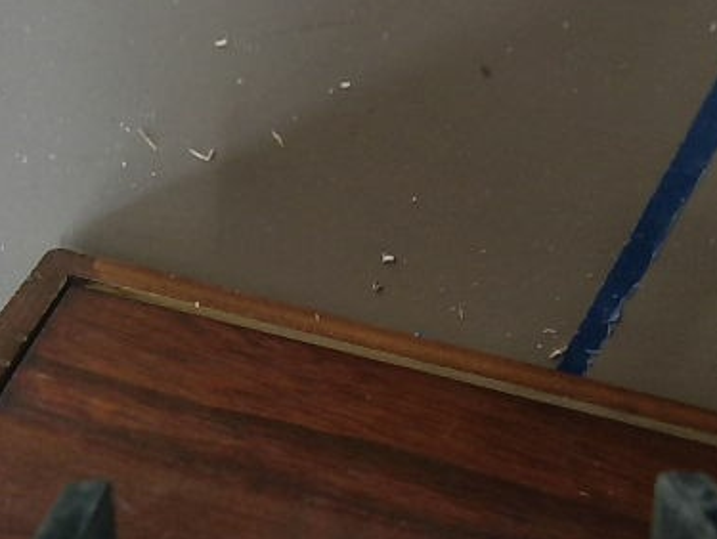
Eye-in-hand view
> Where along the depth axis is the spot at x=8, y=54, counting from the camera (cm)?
26.4 cm
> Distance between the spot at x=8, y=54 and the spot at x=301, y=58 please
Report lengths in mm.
90 mm
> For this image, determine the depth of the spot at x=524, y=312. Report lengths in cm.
29.2 cm
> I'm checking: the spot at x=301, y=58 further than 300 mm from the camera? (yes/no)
no
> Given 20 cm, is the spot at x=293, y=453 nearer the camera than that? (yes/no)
no
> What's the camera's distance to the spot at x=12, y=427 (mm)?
239 mm
